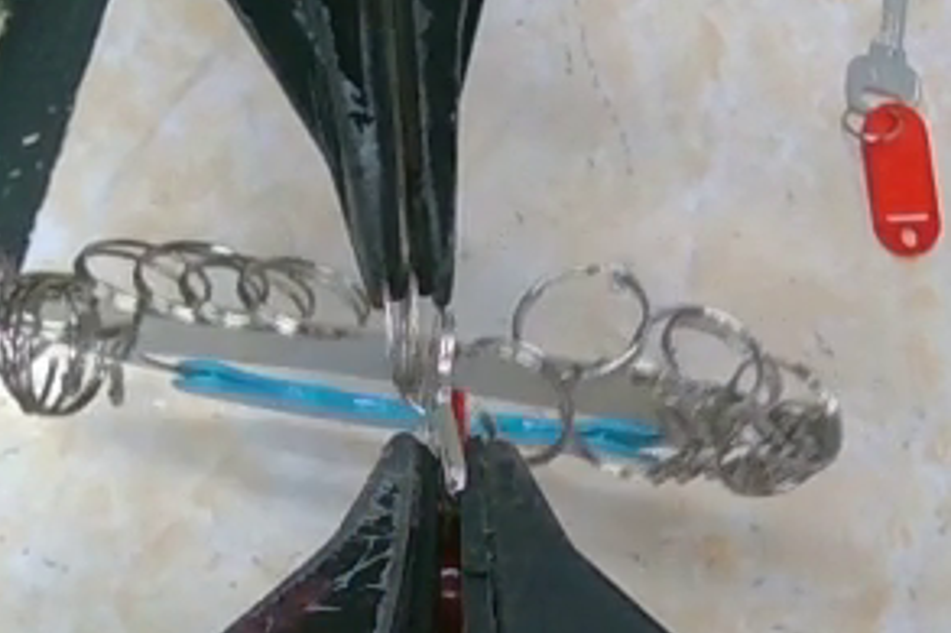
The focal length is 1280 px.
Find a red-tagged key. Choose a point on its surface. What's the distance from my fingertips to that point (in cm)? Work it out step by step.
Where the fingertips would meet: pixel (464, 472), depth: about 14.9 cm
Red-tagged key: pixel (897, 141), depth: about 39.8 cm
Forward = object depth - fingertip depth = 39.8 - 14.9 = 24.9 cm
Right of the fingertips: about 12.9 cm
Down from the fingertips: about -7.0 cm
Straight-line distance = sqrt(forward^2 + right^2 + down^2) = sqrt(24.9^2 + 12.9^2 + (-7.0)^2) = 28.9 cm
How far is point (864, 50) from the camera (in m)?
0.406
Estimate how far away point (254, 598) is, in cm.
34.0
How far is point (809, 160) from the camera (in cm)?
39.5
